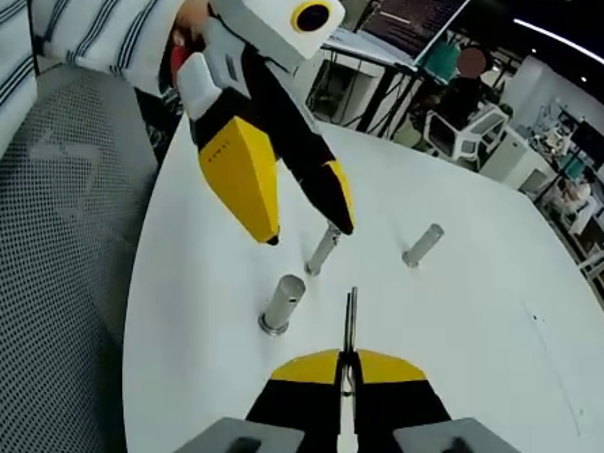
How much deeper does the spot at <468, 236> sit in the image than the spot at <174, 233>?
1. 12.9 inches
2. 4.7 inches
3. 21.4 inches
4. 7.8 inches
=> 4
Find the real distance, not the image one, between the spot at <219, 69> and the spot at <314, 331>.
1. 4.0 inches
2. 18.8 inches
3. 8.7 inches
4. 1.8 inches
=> 3
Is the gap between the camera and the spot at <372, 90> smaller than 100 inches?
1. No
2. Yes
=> 2
